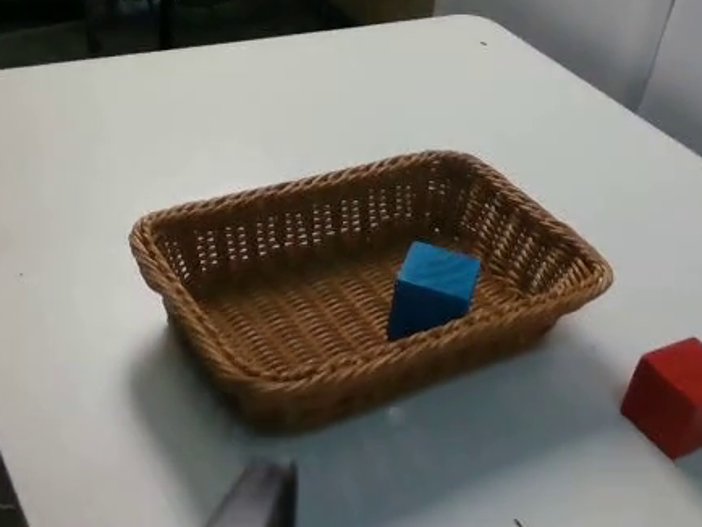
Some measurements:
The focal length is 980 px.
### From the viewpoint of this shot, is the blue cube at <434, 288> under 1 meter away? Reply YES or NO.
YES

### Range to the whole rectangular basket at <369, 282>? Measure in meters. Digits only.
0.73

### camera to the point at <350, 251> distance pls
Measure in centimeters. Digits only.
76

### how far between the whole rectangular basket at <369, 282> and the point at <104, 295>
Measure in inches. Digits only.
8

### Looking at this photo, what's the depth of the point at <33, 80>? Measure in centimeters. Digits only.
94

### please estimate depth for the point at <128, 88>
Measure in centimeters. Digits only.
95

